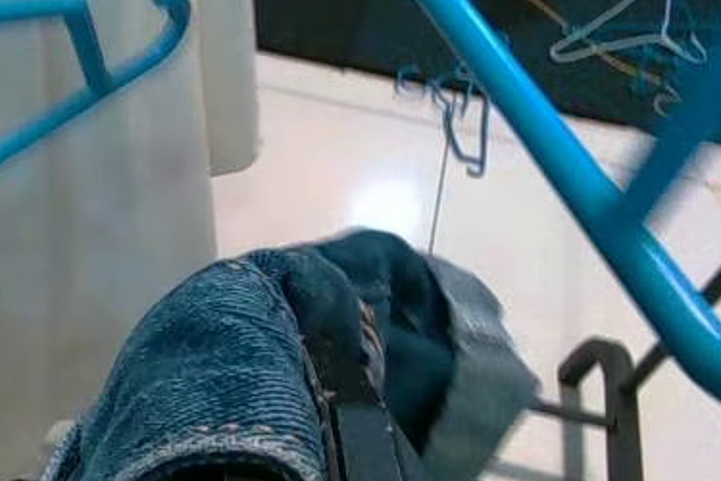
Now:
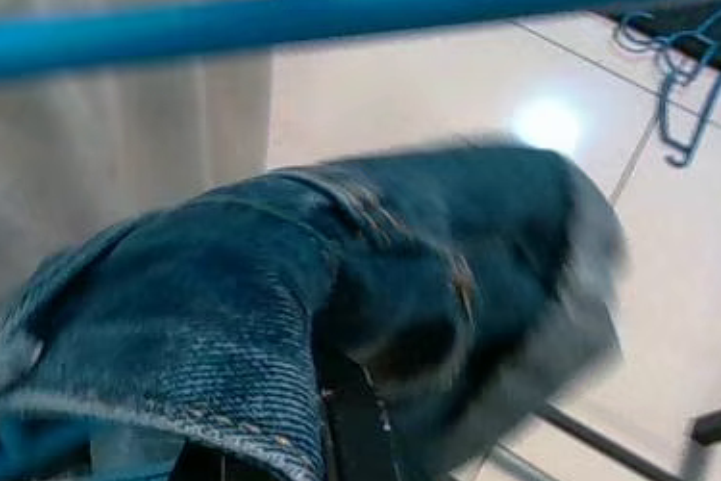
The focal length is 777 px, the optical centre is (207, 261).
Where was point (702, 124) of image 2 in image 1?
[484, 140]
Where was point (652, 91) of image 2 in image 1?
[439, 124]
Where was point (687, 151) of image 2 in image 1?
[480, 162]
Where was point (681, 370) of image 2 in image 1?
[534, 330]
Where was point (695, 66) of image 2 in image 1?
[463, 98]
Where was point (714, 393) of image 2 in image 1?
[565, 341]
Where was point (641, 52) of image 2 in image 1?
[420, 97]
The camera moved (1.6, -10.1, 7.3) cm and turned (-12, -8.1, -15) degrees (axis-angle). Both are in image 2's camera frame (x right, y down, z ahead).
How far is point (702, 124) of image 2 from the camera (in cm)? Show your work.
In image 1: (484, 140)
Lens distortion: small
Corrected for the turn = (484, 140) rotated by (12, 8.1, 15) degrees = (680, 55)
Shift in y = 55 - 124 = -69 px
Pixels from centre = 55 - 261 = -206 px
Depth = (focal length * move down - pixels from centre * move ahead) / shift = (777 * (-10.1) - (-206) * 7.3) / (-69) = (-7847.7 - (-1503.8)) / (-69) = -6343.9 / (-69) = 91.9 cm
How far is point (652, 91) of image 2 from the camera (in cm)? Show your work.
In image 1: (439, 124)
Lens distortion: small
Corrected for the turn = (439, 124) rotated by (12, 8.1, 15) degrees = (635, 25)
Shift in y = 25 - 91 = -66 px
Pixels from centre = 25 - 261 = -236 px
Depth = (focal length * move down - pixels from centre * move ahead) / shift = (777 * (-10.1) - (-236) * 7.3) / (-66) = (-7847.7 - (-1722.8)) / (-66) = -6124.9 / (-66) = 92.8 cm
